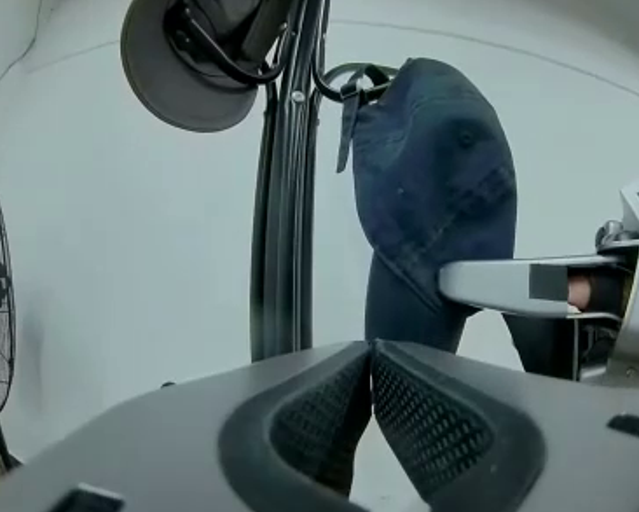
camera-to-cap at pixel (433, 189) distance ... 14.3 cm
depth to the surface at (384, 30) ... 85.0 cm
